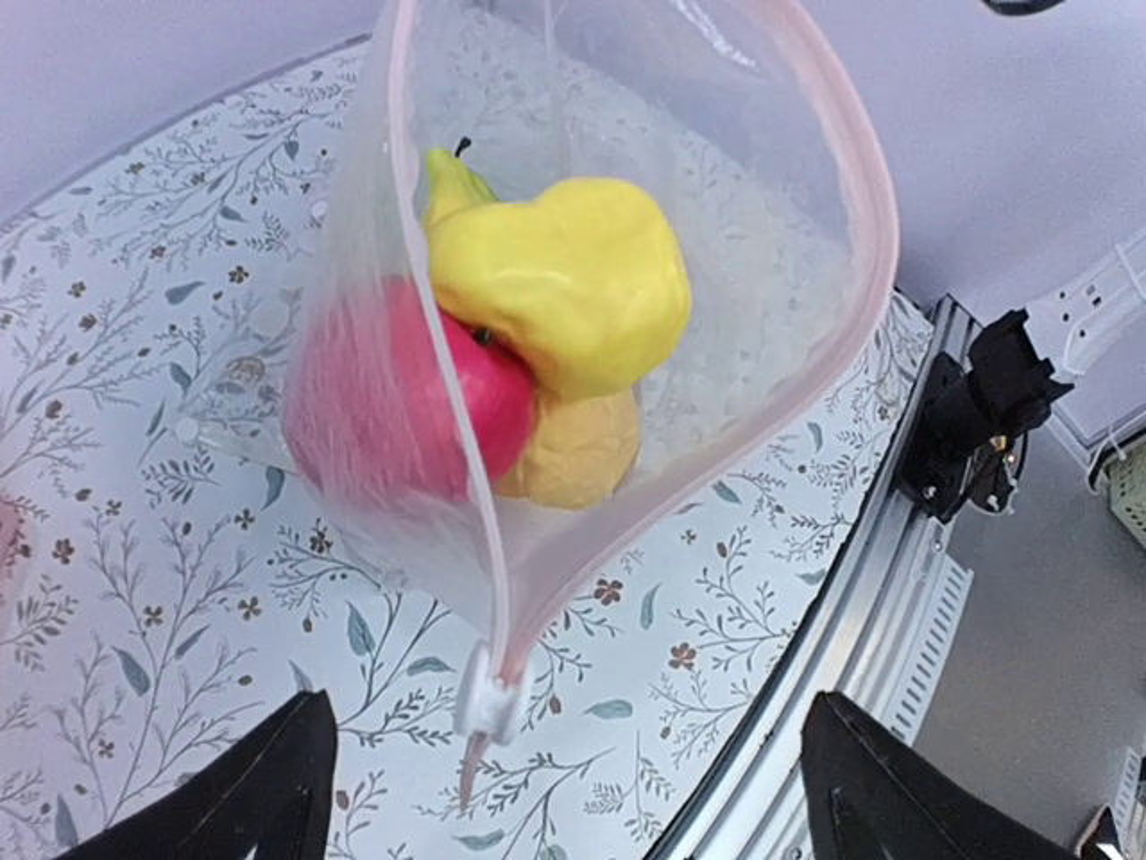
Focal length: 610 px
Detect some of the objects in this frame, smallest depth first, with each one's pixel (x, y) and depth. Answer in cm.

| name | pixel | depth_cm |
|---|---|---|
| yellow pear | [586, 280] | 16.3 |
| yellow pear | [577, 454] | 22.0 |

